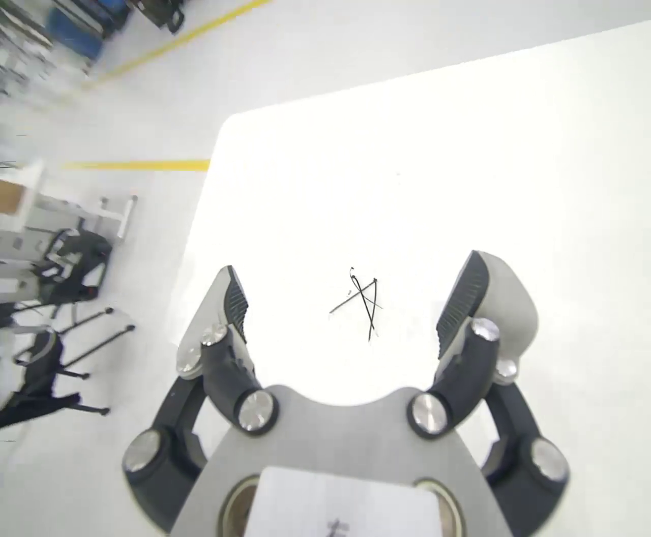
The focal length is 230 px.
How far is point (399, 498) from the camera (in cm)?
4.3
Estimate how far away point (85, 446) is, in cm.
179.9
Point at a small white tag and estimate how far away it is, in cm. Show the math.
Pixel: (292, 502)
Edges: (253, 501), (437, 501)
Size in the image = 437 - 253 = 184 px
True size ≈ 3.5 cm
Depth = focal length * true size / size in the image = 230 * 3.5 / 184 = 4.4 cm
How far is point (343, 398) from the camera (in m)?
0.333
